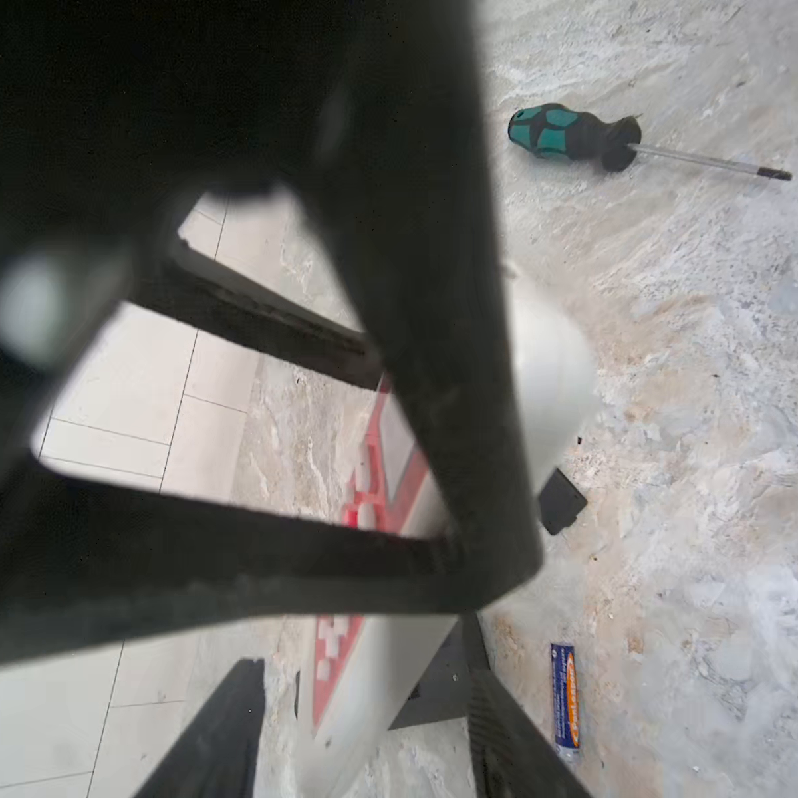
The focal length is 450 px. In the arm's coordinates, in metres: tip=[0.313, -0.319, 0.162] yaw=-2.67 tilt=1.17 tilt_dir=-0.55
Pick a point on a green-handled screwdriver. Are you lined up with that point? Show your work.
Green-handled screwdriver: at (556, 131)
Where the gripper would land if it went straight down: (651, 664)
Error right in the picture ≈ 0.027 m (measured parallel to the ground, though from here the point appears left of the landing spot)
Error up in the picture ≈ 0.256 m
Picture right, in the arm's axes = (cos(yaw), sin(yaw)) = (cos(-2.67), sin(-2.67)) = (-0.891, -0.454)
Picture up, in the arm's axes = (-sin(yaw), cos(yaw)) = (0.454, -0.891)
Move = error right · picture right + error up · picture up = 0.027 · (-0.891, -0.454) + 0.256 · (0.454, -0.891) = (0.092, -0.240) m
Goal = tip + move = (0.313, -0.319) + (0.092, -0.240) = (0.405, -0.559) m
Length of the move = √(0.092² + (-0.240)²) = 0.257 m
Lined up (within 0.02 m)? 0.257 ≥ 0.02, so no
